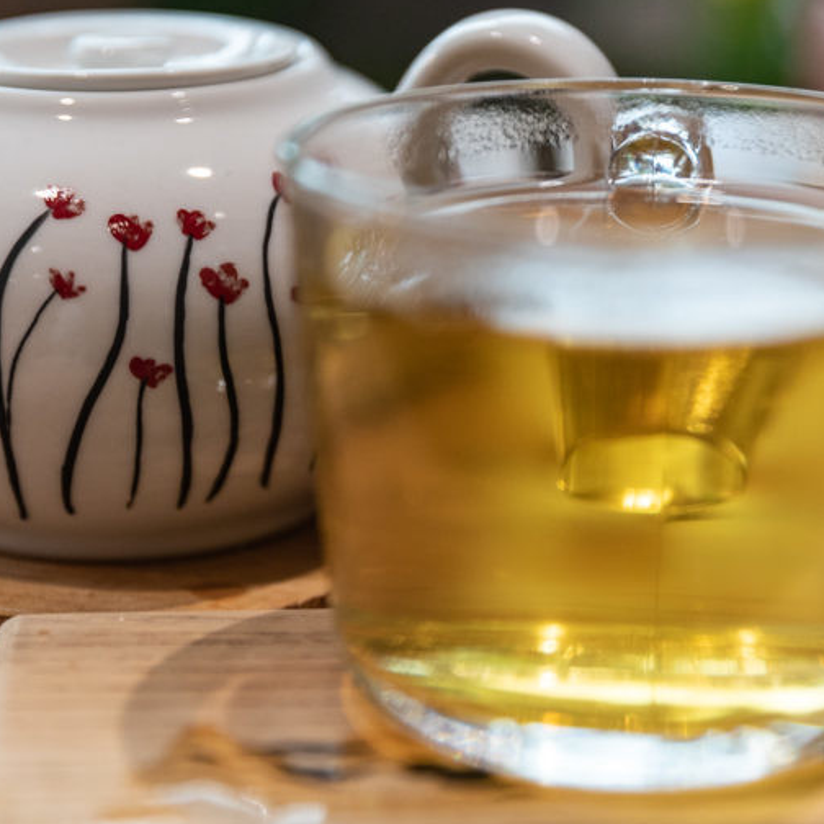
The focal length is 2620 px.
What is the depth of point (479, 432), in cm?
39.8
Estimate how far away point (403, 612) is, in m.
0.411
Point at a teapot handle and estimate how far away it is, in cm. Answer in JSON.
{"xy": [506, 49], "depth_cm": 48.9}
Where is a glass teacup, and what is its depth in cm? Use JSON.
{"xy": [633, 412], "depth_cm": 40.6}
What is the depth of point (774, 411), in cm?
39.9
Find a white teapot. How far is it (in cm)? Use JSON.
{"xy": [56, 259], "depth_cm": 47.6}
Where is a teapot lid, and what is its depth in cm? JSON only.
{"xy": [118, 51], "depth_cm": 50.4}
